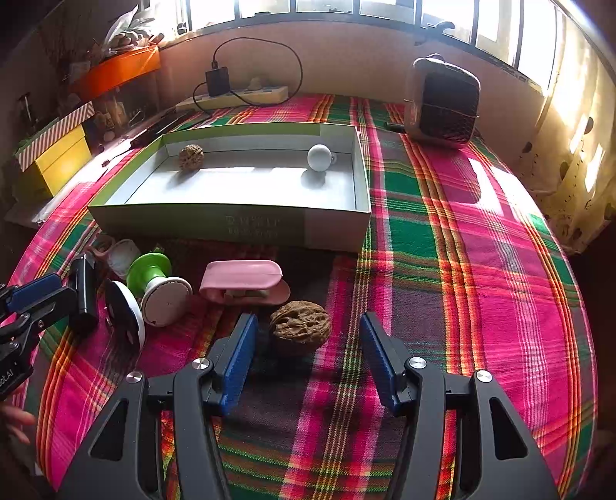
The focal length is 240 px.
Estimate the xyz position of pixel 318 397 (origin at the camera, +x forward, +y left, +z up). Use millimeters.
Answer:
(101, -6, -68)

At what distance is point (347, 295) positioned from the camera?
0.138 meters

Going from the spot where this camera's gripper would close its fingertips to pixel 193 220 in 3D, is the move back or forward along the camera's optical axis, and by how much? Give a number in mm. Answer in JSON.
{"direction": "forward", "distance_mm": 18}

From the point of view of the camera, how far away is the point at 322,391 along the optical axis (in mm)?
103

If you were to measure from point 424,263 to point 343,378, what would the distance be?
9.6cm

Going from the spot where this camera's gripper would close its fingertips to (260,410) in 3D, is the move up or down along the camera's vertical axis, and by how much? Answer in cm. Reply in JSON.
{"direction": "down", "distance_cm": 3.7}

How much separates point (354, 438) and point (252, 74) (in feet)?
2.162

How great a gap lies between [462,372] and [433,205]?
149 millimetres

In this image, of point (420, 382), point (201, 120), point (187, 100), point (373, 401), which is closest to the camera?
point (420, 382)

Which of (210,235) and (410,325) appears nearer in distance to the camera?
(410,325)

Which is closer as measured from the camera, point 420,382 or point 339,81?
point 420,382

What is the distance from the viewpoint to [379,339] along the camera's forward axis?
90 mm

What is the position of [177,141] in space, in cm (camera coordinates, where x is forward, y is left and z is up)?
(24.1, 16.2, 14.8)

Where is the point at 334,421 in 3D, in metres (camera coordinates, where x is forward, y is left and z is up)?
(0.093, -0.014, -0.078)

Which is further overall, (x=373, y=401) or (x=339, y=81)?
(x=339, y=81)

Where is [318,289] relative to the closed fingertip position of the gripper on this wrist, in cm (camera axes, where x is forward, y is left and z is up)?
(1.1, -0.6, 1.8)

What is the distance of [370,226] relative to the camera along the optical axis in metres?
0.173

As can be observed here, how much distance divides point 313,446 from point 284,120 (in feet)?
1.279

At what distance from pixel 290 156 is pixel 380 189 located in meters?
0.101

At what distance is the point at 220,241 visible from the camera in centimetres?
16.3

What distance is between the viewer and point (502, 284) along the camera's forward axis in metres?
0.138

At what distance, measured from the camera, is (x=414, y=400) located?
60mm

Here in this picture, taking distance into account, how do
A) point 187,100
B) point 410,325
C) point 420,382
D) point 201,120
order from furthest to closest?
point 187,100
point 201,120
point 410,325
point 420,382

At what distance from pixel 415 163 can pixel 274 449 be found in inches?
11.62

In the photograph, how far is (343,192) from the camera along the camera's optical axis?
19.7cm

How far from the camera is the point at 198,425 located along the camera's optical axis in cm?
4.7

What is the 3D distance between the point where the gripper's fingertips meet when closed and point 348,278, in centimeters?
3.8
